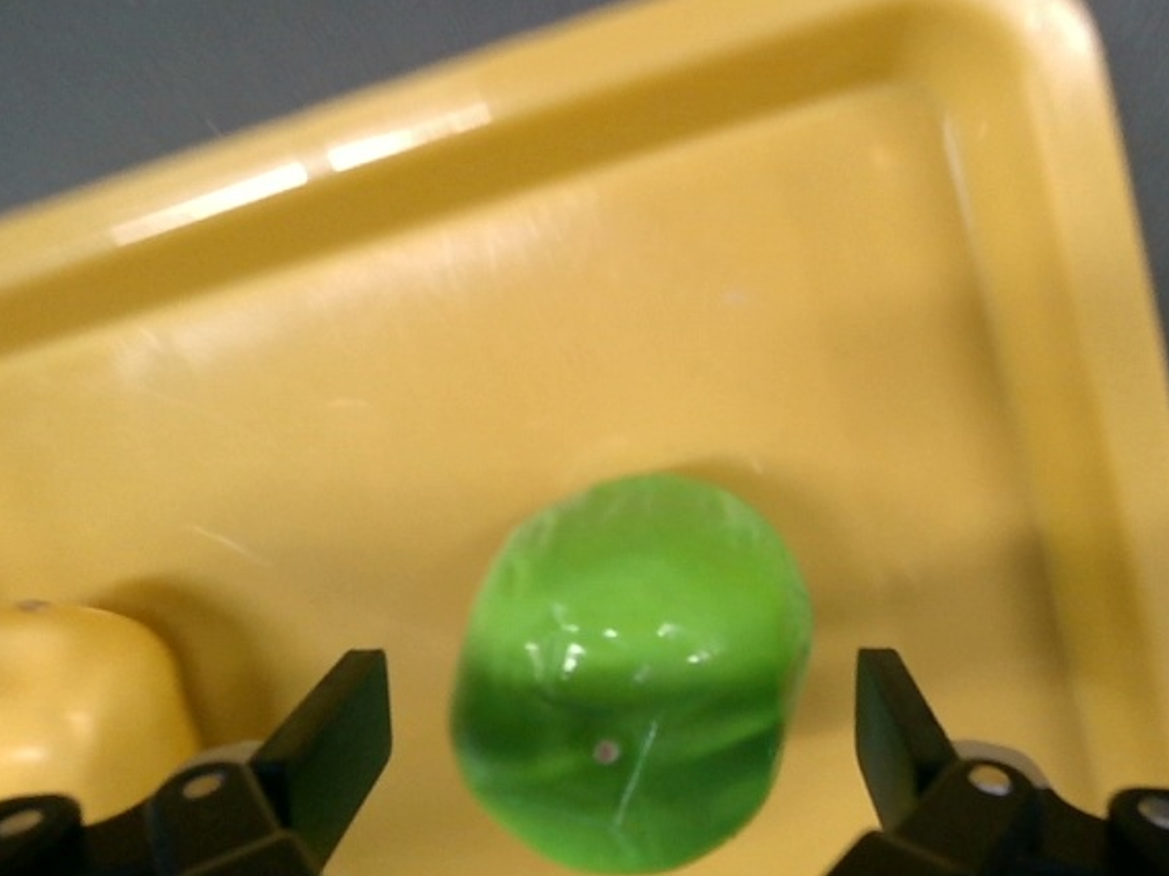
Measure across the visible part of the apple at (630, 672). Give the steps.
Actual span ≈ 6.2 cm
Edges: (469, 626), (788, 718)
Apparent span = √((788 - 469)² + (718 - 626)²) = 332 px
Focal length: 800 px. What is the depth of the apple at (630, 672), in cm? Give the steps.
Depth = focal length · actual span / apparent span = 800 · 6.2 / 332 = 14.9 cm
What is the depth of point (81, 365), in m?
0.208
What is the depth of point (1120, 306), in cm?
15.9
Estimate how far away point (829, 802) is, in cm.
20.5
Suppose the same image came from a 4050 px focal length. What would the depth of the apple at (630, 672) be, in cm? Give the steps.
Depth = focal length · actual span / apparent span = 4050 · 6.2 / 332 = 75.6 cm
